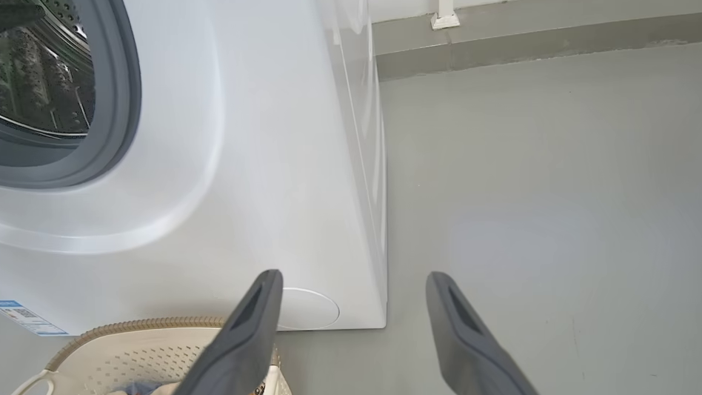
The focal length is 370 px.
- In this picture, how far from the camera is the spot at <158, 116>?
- Approximately 28.1 centimeters.
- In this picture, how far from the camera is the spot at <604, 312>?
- Approximately 44.5 centimeters.
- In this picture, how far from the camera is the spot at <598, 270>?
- Approximately 48.9 centimeters.
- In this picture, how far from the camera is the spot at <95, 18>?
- Approximately 22.9 centimeters.
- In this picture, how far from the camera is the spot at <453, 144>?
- Approximately 74.2 centimeters.
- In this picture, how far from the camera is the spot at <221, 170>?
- Approximately 29.0 centimeters.
